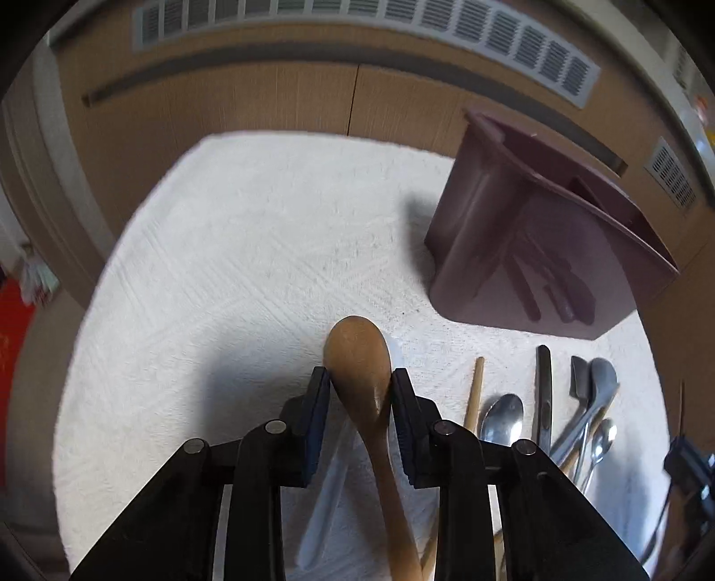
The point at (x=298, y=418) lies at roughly 8.6 centimeters from the camera.
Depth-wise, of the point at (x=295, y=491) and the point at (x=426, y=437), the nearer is the point at (x=426, y=437).
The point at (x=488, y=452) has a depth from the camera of 7.2 centimeters.
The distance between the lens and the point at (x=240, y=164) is 22.5 centimeters.
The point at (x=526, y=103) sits 22.7 centimeters from the camera.
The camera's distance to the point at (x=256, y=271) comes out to 16.1 centimeters.
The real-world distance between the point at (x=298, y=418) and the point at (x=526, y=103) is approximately 39.4 centimeters.
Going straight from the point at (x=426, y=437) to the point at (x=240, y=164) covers 26.7 centimeters.
